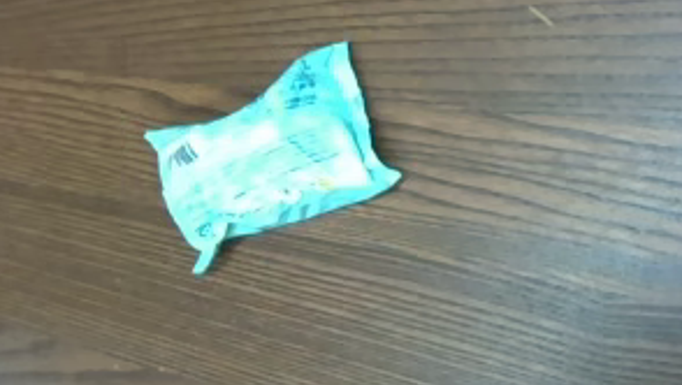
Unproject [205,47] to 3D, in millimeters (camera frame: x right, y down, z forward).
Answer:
(-77, -81, 429)

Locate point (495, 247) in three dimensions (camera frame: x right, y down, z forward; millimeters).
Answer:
(72, 26, 351)

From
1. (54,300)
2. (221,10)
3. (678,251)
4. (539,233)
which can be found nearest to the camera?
(678,251)

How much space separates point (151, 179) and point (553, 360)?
0.244m

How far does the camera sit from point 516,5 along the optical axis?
0.357m

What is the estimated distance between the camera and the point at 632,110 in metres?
0.331

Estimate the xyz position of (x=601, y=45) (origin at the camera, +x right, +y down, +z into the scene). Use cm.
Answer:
(11.6, -6.5, 33.9)

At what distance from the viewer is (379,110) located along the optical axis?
38.2 cm

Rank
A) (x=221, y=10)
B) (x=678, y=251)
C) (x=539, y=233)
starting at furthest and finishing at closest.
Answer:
(x=221, y=10), (x=539, y=233), (x=678, y=251)

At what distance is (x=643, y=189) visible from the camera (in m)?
0.326

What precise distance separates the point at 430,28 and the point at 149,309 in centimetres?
22.1

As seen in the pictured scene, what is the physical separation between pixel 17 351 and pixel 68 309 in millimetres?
51

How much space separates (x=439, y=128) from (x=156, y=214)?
174mm

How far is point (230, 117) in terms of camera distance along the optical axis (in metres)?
0.384

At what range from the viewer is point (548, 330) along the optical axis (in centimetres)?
33.8

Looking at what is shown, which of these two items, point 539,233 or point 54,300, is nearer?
point 539,233

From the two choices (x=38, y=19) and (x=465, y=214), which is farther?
(x=38, y=19)

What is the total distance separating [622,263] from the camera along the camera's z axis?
1.073 feet

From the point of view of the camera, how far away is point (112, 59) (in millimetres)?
458

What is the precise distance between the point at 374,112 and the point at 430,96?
3.0cm

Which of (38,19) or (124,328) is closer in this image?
(124,328)

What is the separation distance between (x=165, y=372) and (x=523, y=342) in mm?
203

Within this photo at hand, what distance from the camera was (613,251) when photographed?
329 millimetres
